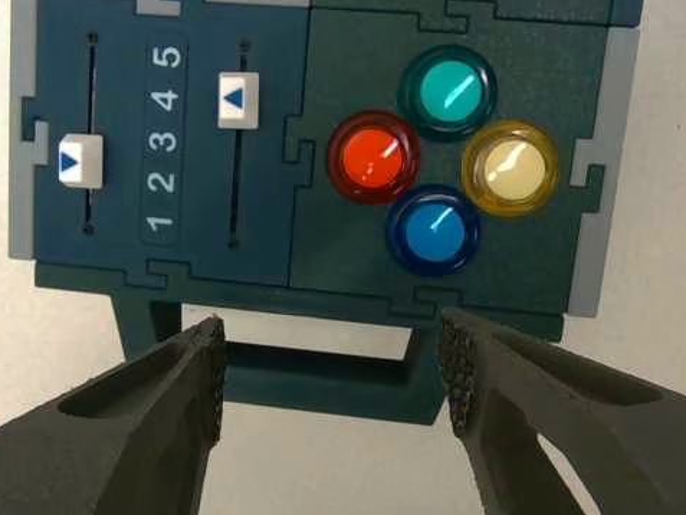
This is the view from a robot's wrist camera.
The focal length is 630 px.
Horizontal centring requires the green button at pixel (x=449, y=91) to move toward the left.
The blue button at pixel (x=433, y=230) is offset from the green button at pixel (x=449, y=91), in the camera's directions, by 0.4 centimetres left, 4.5 centimetres down and 0.8 centimetres forward.
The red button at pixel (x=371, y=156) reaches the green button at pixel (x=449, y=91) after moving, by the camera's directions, 2.4 centimetres right, 2.0 centimetres up and 0.6 centimetres back.
